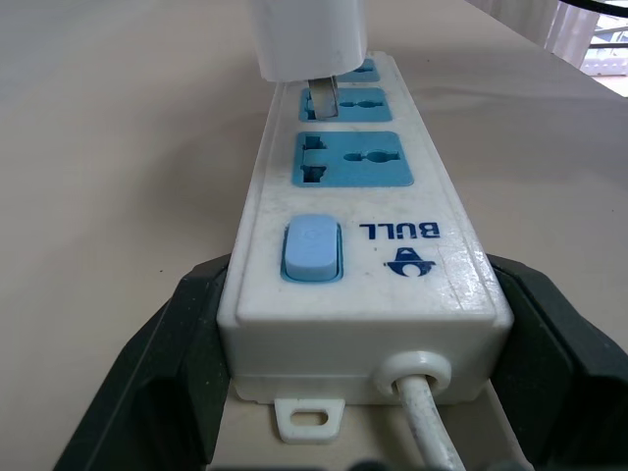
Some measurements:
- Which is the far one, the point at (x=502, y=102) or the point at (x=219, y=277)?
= point at (x=502, y=102)
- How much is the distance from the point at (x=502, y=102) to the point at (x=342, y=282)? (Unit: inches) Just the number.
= 7
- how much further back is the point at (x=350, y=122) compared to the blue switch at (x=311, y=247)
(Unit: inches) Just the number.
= 2
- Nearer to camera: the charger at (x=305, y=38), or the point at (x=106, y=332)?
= charger at (x=305, y=38)
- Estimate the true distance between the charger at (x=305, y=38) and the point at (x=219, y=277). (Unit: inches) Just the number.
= 2
